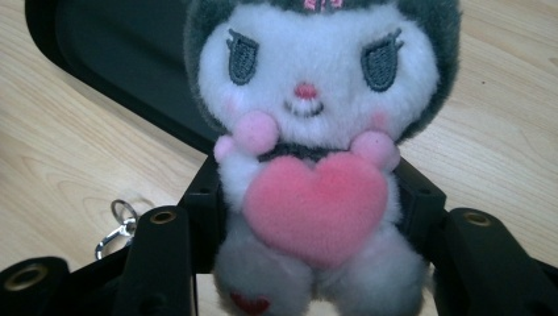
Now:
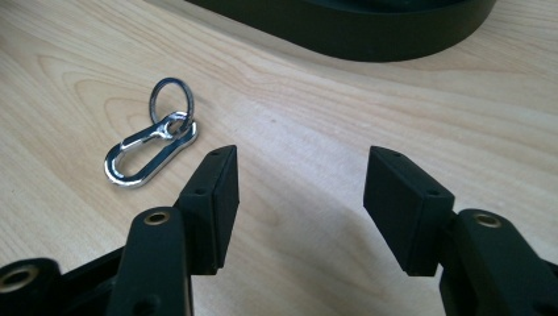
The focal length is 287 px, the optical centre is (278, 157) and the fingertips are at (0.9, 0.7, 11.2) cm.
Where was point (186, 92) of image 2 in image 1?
[128, 209]
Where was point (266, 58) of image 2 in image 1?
[182, 163]
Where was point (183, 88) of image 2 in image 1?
[126, 206]
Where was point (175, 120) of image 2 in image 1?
[130, 223]
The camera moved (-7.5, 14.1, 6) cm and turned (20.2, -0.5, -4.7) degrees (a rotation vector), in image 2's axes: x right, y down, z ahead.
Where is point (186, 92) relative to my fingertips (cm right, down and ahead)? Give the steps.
Match in image 1: (128, 209)
Lens distortion: small
Without the rotation = (128, 209) rotated by (-20.2, 0.5, 4.7) degrees = (103, 310)
Shift in y = 310 − 92 = 218 px
Pixels from centre = 310 − 157 = 153 px
Depth = (focal length × move down − pixels from centre × move ahead) / shift = (287 × 14.1 − 153 × 6) / 218 = (4046.7 − 918) / 218 = 3128.7 / 218 = 14.4 cm
Right of the camera = (x − centre x) × depth / focal length = (186 − 278) × 14.4 / 287 = -4.6 cm
Down from the camera = (y − centre y) × depth / focal length = (92 − 157) × 14.4 / 287 = -3.3 cm
From the fingertips = (right, down, depth) − fingertips = (-4.6, -3.3, 14.4) − (0.9, 0.7, 11.2) = (-5.5, -4.0, 3.2) cm
Between the fingers? no
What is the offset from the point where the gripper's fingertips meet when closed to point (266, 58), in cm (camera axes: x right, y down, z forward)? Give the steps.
Match in image 1: (182, 163)
Lens distortion: small
Without the rotation = (182, 163) rotated by (-20.2, 0.5, 4.7) degrees = (174, 260)
Shift in y = 260 − 58 = 202 px
Pixels from centre = 260 − 157 = 103 px
Depth = (focal length × move down − pixels from centre × move ahead) / shift = (287 × 14.1 − 103 × 6) / 202 = (4046.7 − 618) / 202 = 3428.7 / 202 = 17.0 cm
Right of the camera = (x − centre x) × depth / focal length = (266 − 278) × 17.0 / 287 = -0.7 cm
Down from the camera = (y − centre y) × depth / focal length = (58 − 157) × 17.0 / 287 = -5.9 cm
From the fingertips = (right, down, depth) − fingertips = (-0.7, -5.9, 17.0) − (0.9, 0.7, 11.2) = (-1.6, -6.6, 5.8) cm
Between the fingers? no
